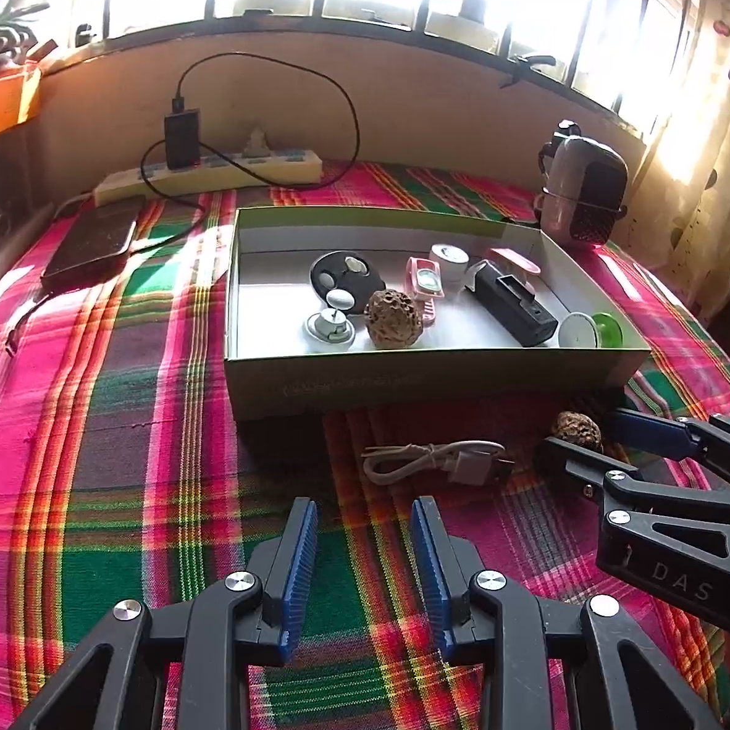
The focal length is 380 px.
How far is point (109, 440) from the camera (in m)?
0.139
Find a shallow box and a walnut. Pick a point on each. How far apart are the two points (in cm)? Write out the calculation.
Shallow box: pixel (278, 372), depth ≈ 13.6 cm
Walnut: pixel (394, 324), depth ≈ 17.4 cm
Offset across the image ≈ 5.3 cm
Depth offset = 17.4 - 13.6 = 3.8 cm
Straight-line distance = √(offset across the image² + depth offset²) = √(5.3² + 3.8²) = 6.5 cm
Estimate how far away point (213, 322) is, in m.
0.193
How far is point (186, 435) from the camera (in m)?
0.147
